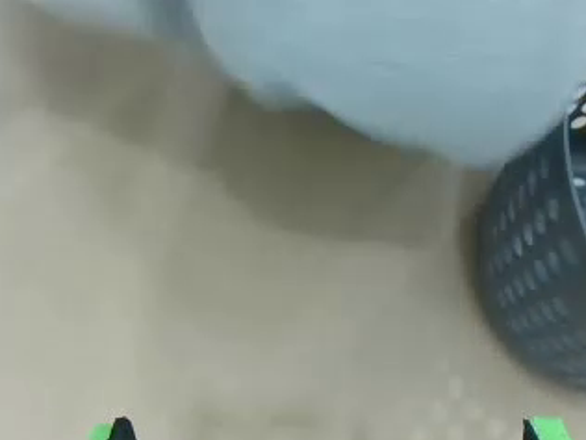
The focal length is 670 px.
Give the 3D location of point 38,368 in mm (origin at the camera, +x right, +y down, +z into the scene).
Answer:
(-172, 97, 425)

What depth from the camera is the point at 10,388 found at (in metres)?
0.42

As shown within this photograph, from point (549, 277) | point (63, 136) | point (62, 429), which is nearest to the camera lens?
point (549, 277)

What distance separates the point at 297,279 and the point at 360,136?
0.388ft

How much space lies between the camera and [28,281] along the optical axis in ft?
1.45

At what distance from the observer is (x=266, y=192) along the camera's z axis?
1.562 ft

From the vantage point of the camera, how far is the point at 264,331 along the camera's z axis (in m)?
0.44

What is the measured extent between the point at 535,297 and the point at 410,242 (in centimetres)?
13.0

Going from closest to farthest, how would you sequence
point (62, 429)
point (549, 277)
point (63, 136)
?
point (549, 277)
point (62, 429)
point (63, 136)

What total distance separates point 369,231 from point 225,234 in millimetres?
101

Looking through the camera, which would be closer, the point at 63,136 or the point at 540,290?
the point at 540,290

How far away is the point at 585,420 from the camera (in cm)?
43.7

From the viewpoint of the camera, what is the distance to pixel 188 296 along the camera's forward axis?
448 mm

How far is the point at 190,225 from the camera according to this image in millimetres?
465

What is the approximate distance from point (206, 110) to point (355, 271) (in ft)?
0.53

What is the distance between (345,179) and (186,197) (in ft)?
0.38

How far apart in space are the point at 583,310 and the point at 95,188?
0.33 meters

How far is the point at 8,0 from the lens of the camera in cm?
51.8

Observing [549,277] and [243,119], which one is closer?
[549,277]

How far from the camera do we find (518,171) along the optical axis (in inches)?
13.97

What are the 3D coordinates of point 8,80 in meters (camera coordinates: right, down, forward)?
(-0.224, -0.110, 0.493)

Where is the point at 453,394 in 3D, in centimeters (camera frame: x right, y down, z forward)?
(10.8, 11.8, 43.8)

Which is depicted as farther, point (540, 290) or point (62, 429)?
point (62, 429)
